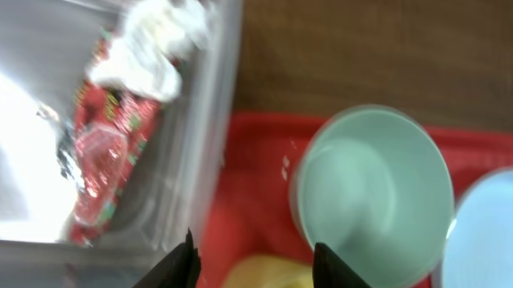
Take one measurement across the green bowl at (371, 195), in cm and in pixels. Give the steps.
Real span ≈ 12.4 cm
Opposite edges: (309, 146), (445, 240)
Apparent span = √((445 - 309)² + (240 - 146)²) = 165 px
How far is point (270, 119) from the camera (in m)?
0.21
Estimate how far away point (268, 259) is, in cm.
20.7
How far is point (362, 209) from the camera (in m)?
0.24
